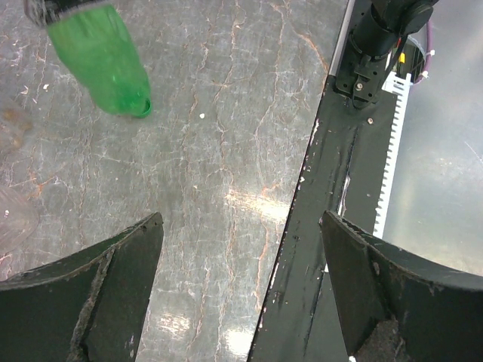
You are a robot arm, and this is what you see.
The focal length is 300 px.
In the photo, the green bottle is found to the left of the gripper.
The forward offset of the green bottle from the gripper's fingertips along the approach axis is 137 mm.
